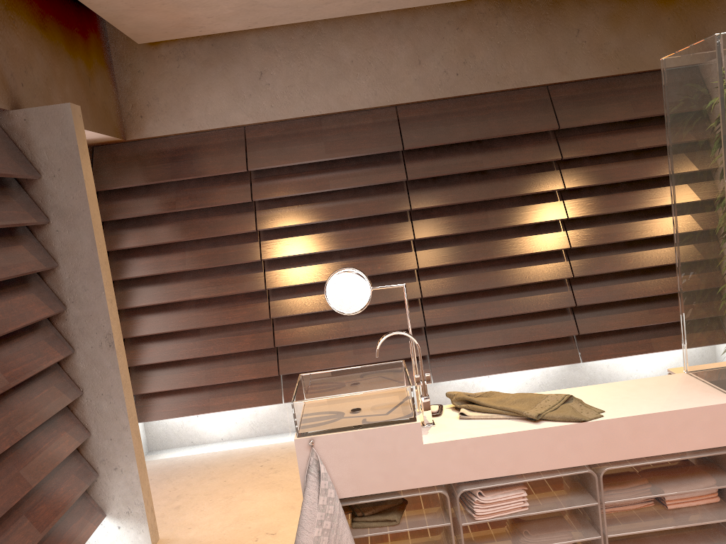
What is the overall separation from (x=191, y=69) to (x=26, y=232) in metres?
1.73

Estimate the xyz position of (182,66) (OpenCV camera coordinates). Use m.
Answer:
(-1.12, -1.28, 3.91)

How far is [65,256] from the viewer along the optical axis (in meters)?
2.69

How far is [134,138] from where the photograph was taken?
13.0 ft

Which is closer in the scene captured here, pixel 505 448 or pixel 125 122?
pixel 505 448

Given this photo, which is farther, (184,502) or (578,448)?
(184,502)

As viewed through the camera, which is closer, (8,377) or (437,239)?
(8,377)

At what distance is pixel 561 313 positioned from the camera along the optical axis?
414 cm

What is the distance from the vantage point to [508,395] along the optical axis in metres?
2.33

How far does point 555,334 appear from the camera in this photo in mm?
4083

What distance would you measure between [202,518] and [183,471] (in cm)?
67

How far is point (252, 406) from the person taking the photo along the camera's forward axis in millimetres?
4096

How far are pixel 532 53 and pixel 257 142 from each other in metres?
1.82

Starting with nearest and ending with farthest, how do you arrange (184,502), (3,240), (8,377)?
1. (8,377)
2. (3,240)
3. (184,502)

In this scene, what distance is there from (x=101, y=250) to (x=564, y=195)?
2796 mm

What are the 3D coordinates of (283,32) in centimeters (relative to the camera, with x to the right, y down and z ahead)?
(-49, -148, 390)

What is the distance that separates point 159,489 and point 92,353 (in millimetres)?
1150

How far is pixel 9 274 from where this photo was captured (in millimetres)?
2304

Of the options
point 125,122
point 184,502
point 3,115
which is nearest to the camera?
point 3,115

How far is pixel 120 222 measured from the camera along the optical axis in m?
4.03

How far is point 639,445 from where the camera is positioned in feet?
6.97

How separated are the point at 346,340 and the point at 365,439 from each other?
2.04 meters

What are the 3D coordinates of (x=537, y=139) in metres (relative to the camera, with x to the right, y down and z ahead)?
(1.11, -0.84, 4.00)
